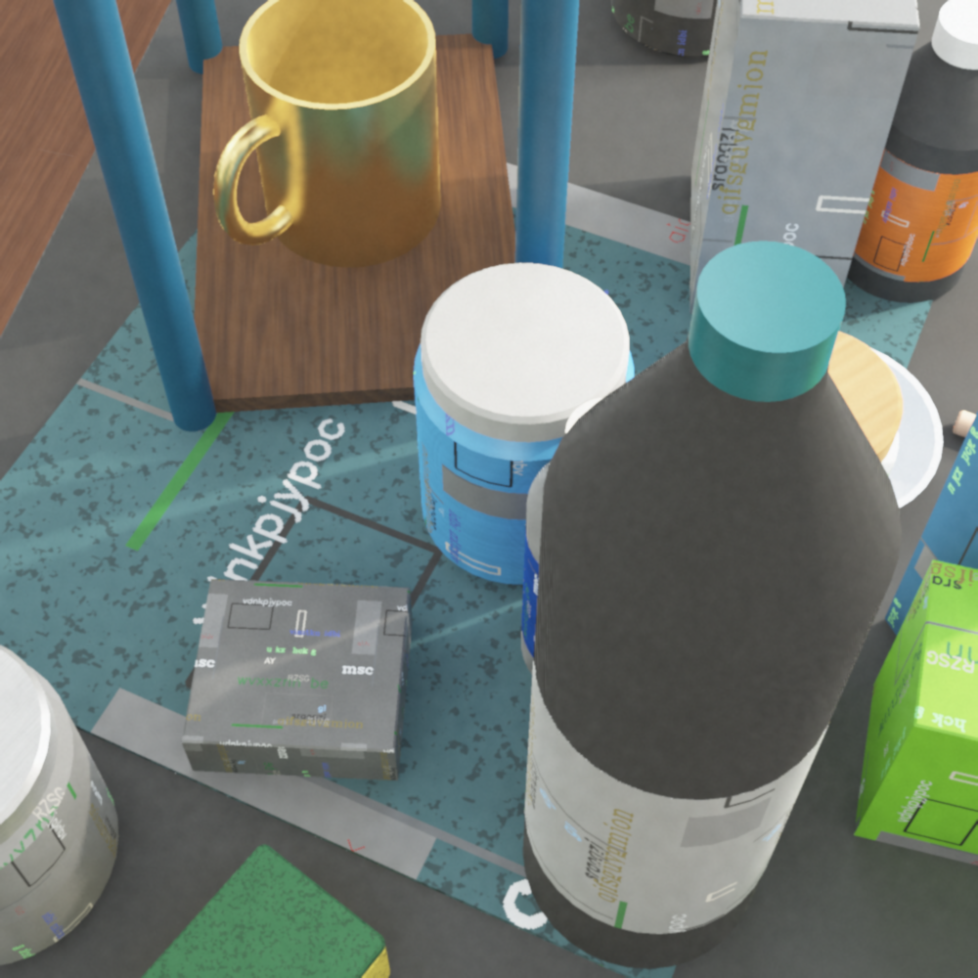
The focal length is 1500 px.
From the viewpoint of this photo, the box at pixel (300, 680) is 57 centimeters away.
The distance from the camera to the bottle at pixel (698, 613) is 34 centimeters.
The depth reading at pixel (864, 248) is 70 centimeters.
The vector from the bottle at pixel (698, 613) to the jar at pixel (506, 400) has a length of 21 centimeters.
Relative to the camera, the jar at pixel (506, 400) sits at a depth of 54 centimeters.
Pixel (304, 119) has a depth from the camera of 64 centimeters.
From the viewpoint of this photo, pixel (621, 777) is 41 centimeters away.
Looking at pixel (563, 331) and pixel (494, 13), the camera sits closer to pixel (563, 331).
